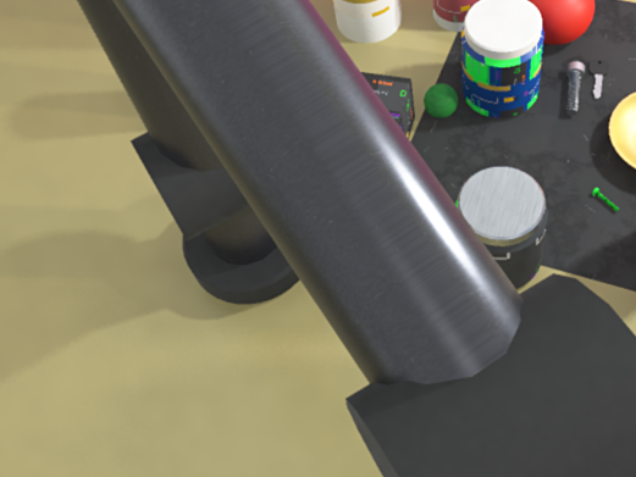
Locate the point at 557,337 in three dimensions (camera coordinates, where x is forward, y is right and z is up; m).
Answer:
(0.339, 0.093, -0.038)

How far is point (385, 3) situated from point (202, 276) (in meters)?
0.364

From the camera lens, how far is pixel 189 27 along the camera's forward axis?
14.75 inches

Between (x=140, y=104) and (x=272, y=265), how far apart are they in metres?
0.238

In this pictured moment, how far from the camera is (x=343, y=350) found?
2.708ft

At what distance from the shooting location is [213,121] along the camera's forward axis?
0.379 meters

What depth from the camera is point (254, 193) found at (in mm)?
378

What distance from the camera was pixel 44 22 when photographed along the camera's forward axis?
1101 millimetres

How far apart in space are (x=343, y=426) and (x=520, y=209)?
248 mm

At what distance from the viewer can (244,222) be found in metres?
0.786

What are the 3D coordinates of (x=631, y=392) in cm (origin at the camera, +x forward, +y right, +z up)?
(32.8, 11.8, -5.8)

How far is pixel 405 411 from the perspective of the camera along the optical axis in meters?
0.337

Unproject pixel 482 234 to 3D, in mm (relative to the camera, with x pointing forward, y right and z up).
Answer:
(747, 140, 3)

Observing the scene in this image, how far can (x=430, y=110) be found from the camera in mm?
920

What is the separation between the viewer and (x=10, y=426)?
0.841 meters
